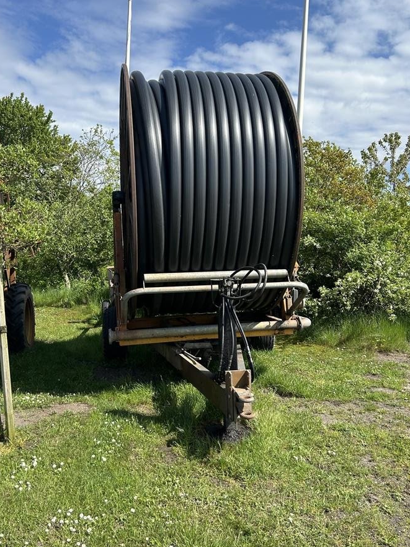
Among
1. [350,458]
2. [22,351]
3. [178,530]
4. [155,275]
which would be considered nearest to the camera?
[178,530]

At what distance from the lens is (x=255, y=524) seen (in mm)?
3094

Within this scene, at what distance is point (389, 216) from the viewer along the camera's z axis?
31.2ft

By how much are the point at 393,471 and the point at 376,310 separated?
4.97m

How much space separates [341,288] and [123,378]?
4172 mm

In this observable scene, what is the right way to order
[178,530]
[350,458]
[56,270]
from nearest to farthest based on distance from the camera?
[178,530] < [350,458] < [56,270]

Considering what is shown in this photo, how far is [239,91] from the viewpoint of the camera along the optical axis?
5180 millimetres

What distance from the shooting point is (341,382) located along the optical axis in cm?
593

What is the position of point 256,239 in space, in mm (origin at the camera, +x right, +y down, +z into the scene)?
(538, -354, 5062)

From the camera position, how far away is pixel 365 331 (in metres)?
7.91

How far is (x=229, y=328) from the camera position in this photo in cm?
431

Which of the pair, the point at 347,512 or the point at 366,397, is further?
the point at 366,397

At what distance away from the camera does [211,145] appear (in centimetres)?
484

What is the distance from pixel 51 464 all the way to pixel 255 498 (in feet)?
5.30

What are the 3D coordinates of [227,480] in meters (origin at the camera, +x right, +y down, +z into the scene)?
(0.17, 1.54, 3.63)

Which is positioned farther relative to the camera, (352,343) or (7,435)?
(352,343)

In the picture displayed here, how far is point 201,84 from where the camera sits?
16.8 feet

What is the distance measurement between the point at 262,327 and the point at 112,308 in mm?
2288

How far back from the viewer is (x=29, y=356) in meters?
7.22

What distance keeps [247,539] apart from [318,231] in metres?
6.87

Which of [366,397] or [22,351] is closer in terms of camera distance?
[366,397]

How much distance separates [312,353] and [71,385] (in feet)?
11.8

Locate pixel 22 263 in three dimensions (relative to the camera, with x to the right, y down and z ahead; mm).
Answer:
(-5602, -297, 14868)
